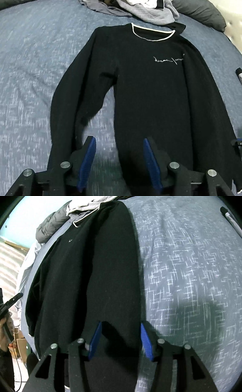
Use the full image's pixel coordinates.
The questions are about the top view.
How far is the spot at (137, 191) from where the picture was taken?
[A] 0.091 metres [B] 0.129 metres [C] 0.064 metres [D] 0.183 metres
[D] 0.183 metres
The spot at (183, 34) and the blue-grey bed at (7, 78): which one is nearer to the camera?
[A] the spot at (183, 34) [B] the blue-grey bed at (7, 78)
[B] the blue-grey bed at (7, 78)
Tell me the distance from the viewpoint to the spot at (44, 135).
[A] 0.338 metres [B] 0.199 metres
[B] 0.199 metres
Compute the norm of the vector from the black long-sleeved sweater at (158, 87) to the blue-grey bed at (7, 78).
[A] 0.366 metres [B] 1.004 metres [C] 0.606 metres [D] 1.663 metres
[A] 0.366 metres
